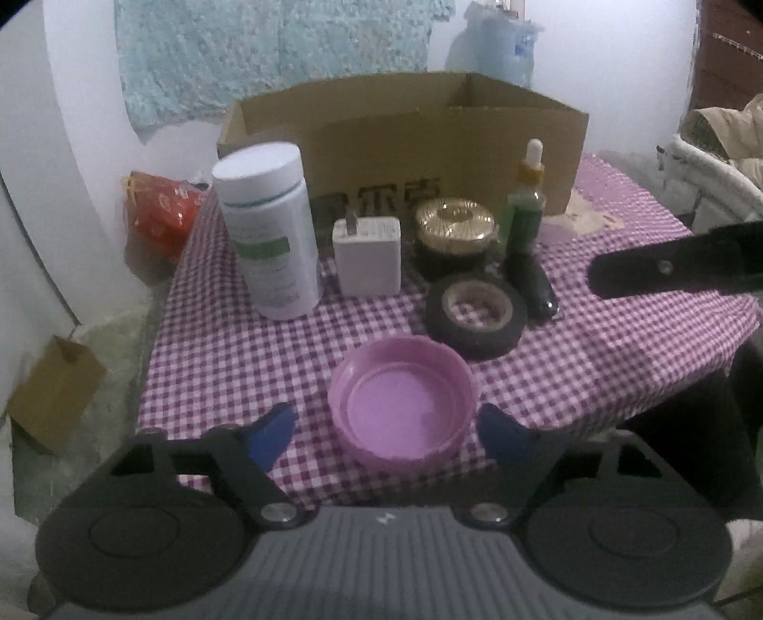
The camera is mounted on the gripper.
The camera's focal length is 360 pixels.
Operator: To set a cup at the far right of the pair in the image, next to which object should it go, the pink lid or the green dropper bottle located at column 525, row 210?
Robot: the green dropper bottle
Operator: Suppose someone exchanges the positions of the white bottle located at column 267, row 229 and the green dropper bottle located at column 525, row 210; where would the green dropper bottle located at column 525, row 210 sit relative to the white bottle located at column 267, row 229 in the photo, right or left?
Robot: left
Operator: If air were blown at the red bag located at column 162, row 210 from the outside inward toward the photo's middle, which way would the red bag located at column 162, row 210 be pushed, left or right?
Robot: right
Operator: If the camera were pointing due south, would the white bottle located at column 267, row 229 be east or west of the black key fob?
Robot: east
